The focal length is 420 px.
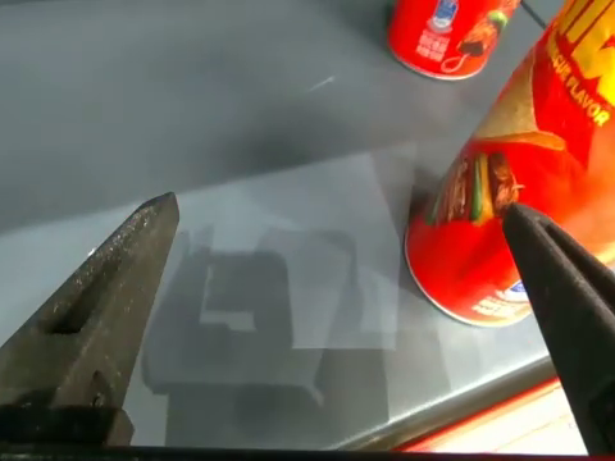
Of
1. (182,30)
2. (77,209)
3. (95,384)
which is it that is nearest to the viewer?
(95,384)

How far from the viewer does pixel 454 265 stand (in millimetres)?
161

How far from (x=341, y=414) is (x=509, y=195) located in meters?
0.099

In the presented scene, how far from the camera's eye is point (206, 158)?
210mm

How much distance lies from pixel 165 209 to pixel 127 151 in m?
0.107

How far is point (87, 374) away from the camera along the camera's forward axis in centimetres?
7.4

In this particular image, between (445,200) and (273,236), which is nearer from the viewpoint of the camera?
(445,200)

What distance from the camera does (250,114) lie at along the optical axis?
228 millimetres

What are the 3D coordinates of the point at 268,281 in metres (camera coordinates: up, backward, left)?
(-0.022, -0.182, 0.017)

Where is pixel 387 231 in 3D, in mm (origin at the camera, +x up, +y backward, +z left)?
(0, -202, -39)

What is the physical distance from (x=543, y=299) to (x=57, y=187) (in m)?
0.198

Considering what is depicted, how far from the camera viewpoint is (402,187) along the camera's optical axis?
0.712 feet

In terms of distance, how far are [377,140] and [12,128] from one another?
7.32 inches

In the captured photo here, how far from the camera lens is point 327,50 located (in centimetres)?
26.3

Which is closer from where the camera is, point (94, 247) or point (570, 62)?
point (570, 62)

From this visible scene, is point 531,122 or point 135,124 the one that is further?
point 135,124

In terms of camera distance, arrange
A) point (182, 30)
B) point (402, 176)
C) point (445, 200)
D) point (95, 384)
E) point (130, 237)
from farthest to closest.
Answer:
point (182, 30), point (402, 176), point (445, 200), point (130, 237), point (95, 384)

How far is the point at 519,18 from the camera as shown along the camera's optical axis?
1.095 feet

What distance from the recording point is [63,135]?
0.679ft

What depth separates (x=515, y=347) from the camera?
18.2 centimetres

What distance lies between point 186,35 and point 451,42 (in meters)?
0.157

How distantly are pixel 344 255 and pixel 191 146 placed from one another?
9.5 centimetres

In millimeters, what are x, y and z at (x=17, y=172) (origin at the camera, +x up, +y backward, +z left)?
(27, -194, 135)
